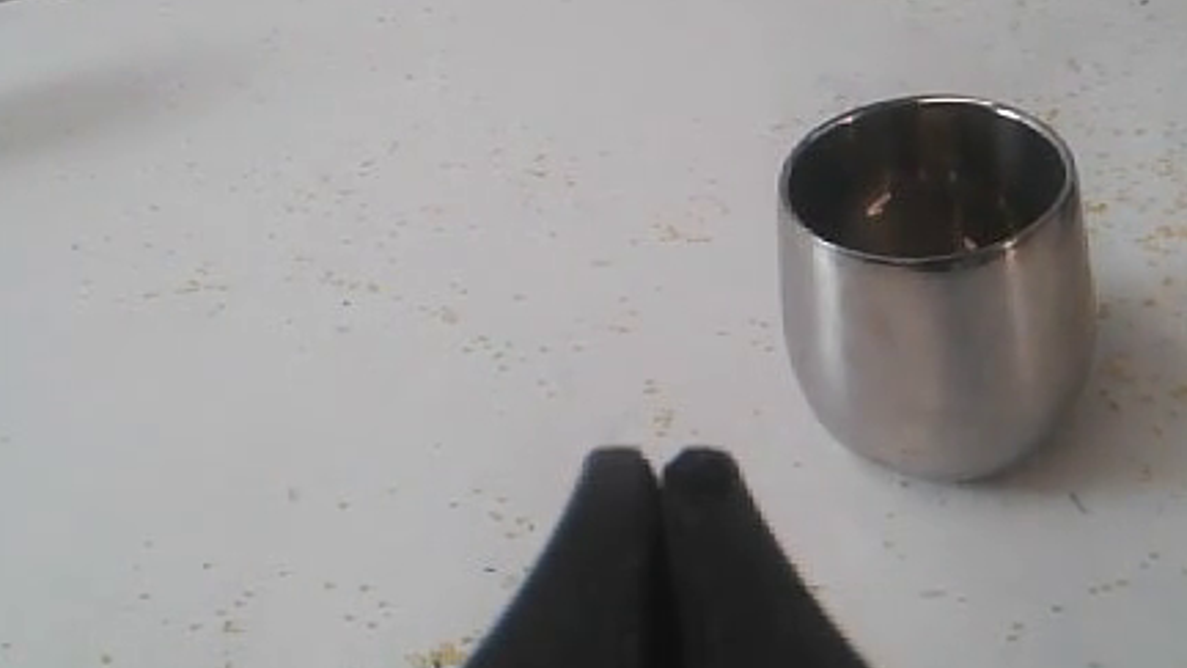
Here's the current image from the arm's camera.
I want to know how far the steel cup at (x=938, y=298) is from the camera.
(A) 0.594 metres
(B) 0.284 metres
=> (B)
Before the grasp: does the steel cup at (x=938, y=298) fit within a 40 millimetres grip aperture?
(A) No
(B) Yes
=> (A)
